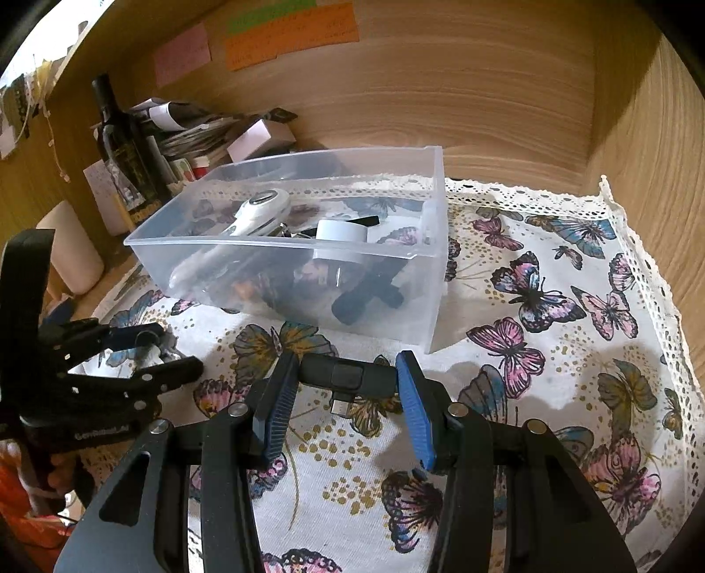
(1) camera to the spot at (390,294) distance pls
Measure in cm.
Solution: 13.5 centimeters
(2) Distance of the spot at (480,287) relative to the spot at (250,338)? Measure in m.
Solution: 0.172 meters
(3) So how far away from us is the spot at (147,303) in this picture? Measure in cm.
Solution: 22.9 centimeters
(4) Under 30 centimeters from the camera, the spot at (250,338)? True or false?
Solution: true
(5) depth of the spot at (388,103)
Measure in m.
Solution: 0.292 meters
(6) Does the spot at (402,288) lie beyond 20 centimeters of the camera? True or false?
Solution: false
